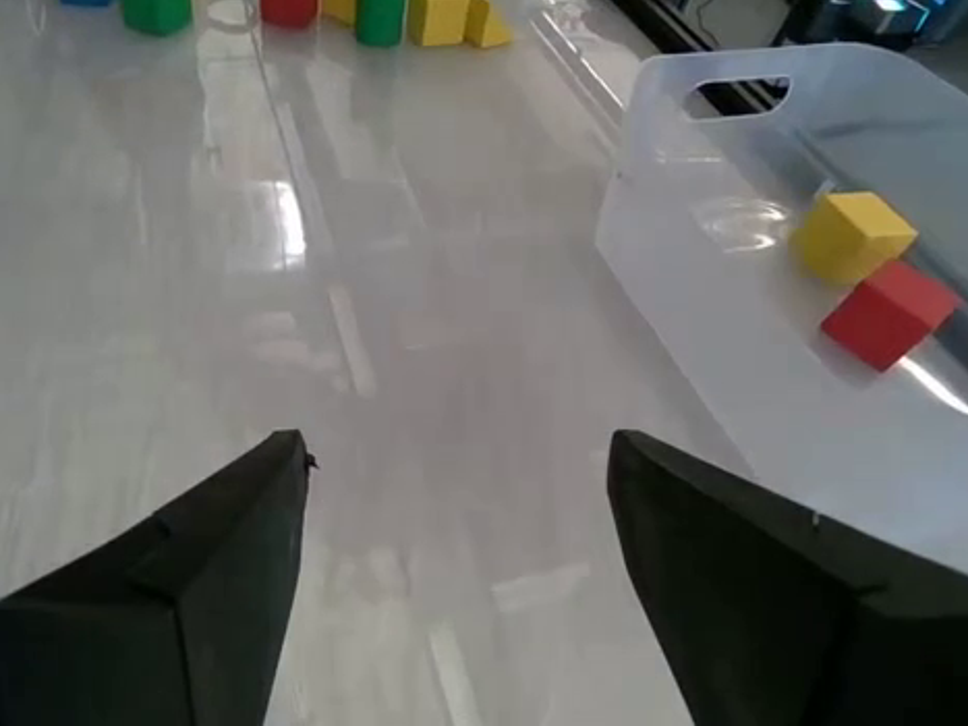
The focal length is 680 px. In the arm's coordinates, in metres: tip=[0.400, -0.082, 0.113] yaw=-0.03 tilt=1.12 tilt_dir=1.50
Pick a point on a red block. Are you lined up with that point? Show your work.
Red block: at (898, 303)
Going straight down, the gripper lands at: (389, 694)
Offset right in the picture ≈ 0.199 m
Offset up in the picture ≈ 0.136 m
Picture right, in the arm's axes = (cos(yaw), sin(yaw)) = (cos(-0.03), sin(-0.03)) = (1.000, -0.030)
Picture up, in the arm's axes = (-sin(yaw), cos(yaw)) = (0.030, 1.000)
Move = offset right · picture right + offset up · picture up = 0.199 · (1.000, -0.030) + 0.136 · (0.030, 1.000) = (0.203, 0.130) m
Goal = tip + move = (0.400, -0.082) + (0.203, 0.130) = (0.603, 0.048) m
Distance to move = √(0.203² + 0.130²) = 0.241 m
Lined up (within 0.02 m)? 0.241 ≥ 0.02, so no
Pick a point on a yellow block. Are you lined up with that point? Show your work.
Yellow block: at (852, 235)
Going straight down, the gripper lands at: (389, 694)
Offset right in the picture ≈ 0.205 m
Offset up in the picture ≈ 0.183 m
Picture right, in the arm's axes = (cos(yaw), sin(yaw)) = (cos(-0.03), sin(-0.03)) = (1.000, -0.030)
Picture up, in the arm's axes = (-sin(yaw), cos(yaw)) = (0.030, 1.000)
Move = offset right · picture right + offset up · picture up = 0.205 · (1.000, -0.030) + 0.183 · (0.030, 1.000) = (0.210, 0.177) m
Goal = tip + move = (0.400, -0.082) + (0.210, 0.177) = (0.610, 0.095) m
Distance to move = √(0.210² + 0.177²) = 0.275 m
Lined up (within 0.02 m)? 0.275 ≥ 0.02, so no
